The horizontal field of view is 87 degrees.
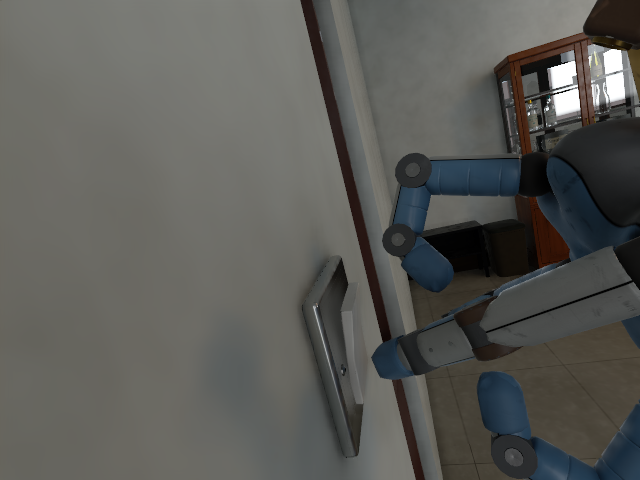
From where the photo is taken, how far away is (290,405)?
12.5cm

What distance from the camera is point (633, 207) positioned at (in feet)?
0.41

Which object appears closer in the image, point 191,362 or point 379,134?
point 191,362

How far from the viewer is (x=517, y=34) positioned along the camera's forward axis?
3069 mm

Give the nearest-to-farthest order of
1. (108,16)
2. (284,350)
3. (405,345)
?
(108,16) < (284,350) < (405,345)

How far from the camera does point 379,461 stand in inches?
10.14

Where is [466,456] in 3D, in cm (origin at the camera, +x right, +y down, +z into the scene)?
(65.1, 96.2, 149.6)

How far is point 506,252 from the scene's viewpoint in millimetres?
3136

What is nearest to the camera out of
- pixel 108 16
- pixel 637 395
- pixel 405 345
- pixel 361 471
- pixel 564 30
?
pixel 108 16

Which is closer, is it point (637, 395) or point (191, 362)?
point (191, 362)

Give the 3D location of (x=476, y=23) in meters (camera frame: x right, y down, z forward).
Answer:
(1.446, -2.000, 3.110)

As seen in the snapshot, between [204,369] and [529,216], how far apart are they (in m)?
3.59

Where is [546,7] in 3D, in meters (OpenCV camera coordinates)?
(2.007, -2.060, 2.983)

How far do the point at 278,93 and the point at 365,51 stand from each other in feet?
11.95

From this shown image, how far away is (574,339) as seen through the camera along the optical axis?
2.08 m

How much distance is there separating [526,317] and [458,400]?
201.8 centimetres

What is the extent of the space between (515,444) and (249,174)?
0.575 feet

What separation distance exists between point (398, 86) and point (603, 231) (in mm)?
3622

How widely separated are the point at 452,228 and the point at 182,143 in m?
3.55

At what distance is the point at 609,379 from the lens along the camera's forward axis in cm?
170.9

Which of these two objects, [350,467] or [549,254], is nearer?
[350,467]

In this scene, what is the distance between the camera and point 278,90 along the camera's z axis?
200 mm

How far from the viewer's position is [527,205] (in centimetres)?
307.5
